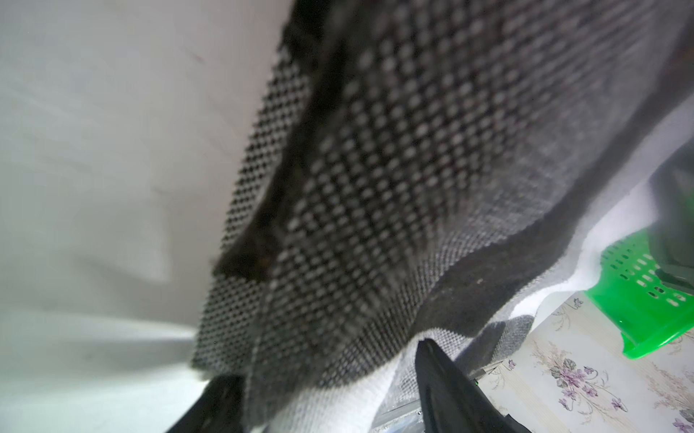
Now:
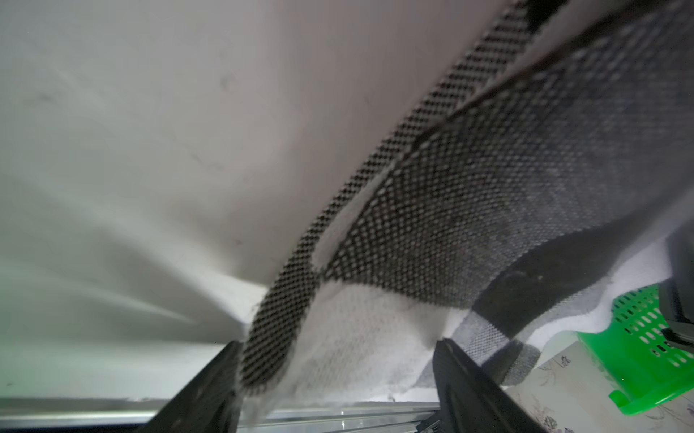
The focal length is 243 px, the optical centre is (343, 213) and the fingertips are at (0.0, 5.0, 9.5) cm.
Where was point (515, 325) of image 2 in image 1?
[476, 321]
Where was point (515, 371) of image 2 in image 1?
[506, 344]
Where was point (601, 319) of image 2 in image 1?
[585, 278]
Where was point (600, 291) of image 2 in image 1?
[575, 259]
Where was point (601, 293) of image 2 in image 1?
[576, 260]
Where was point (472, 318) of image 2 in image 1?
[419, 337]
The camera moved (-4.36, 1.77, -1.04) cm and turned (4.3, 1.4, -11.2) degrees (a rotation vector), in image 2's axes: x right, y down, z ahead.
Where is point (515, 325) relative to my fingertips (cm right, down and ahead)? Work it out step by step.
Match in image 1: (476, 321)
Lens distortion: small
Without the rotation = (476, 321) rotated by (-4.3, -1.4, 11.2) degrees = (448, 366)
Disparity in x = 448 − 515 = -67 px
Pixels from centre = 448 − 343 = 105 px
Depth = (focal length × move right − pixels from centre × move ahead) / disparity = (243 × (-4.36) − 105 × (-1.04)) / (-67) = (-1059.48 − (-109.2)) / (-67) = -950.28 / (-67) = 14.2 cm
Right of the camera ≈ 10.0 cm
Down from the camera ≈ 6.1 cm
Offset = (right, down, depth) − fingertips = (10.0, 6.1, 14.2) − (0.0, 5.0, 9.5) = (10.0, 1.1, 4.7) cm
Between the fingers? no
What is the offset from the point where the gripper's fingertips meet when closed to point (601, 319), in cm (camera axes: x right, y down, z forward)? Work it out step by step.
Match in image 1: (585, 278)
Lens distortion: small
Without the rotation = (585, 278) rotated by (-4.3, -1.4, 11.2) degrees = (562, 342)
Disparity in x = 562 − 601 = -39 px
Pixels from centre = 562 − 343 = 219 px
Depth = (focal length × move right − pixels from centre × move ahead) / disparity = (243 × (-4.36) − 219 × (-1.04)) / (-39) = (-1059.48 − (-227.76)) / (-39) = -831.72 / (-39) = 21.3 cm
Right of the camera ≈ 22.7 cm
Down from the camera ≈ 8.7 cm
Offset = (right, down, depth) − fingertips = (22.7, 8.7, 21.3) − (0.0, 5.0, 9.5) = (22.7, 3.7, 11.8) cm
Between the fingers? no
